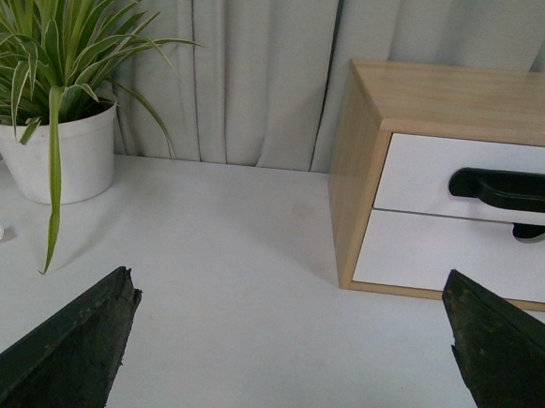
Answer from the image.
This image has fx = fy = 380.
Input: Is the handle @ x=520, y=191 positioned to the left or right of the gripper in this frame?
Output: right
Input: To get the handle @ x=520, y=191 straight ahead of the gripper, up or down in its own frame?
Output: Down.
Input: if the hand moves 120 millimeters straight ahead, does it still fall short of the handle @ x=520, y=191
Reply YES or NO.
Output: YES.
